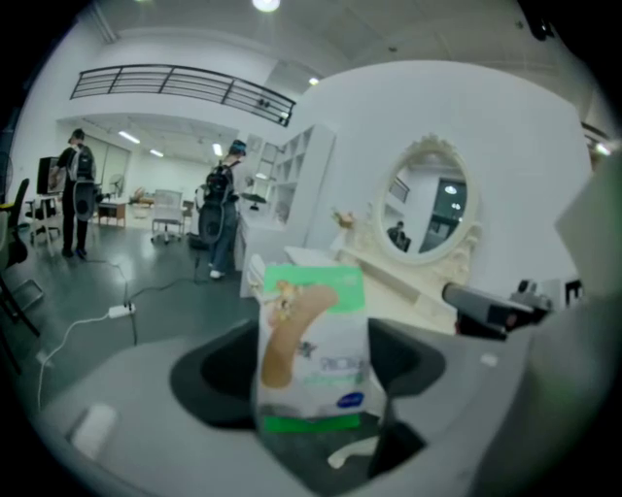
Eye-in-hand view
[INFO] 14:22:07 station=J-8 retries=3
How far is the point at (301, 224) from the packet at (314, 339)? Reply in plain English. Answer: roughly 55.5 inches
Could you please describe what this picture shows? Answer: A wide-angle view shows a green and white packet held upright above a grey surface, with an ornate dressing table and two people wearing backpacks in a large white room behind it.
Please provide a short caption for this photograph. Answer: Green and white packet in a workspace
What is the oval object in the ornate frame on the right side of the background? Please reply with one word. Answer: Mirror
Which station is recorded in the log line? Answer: J-8
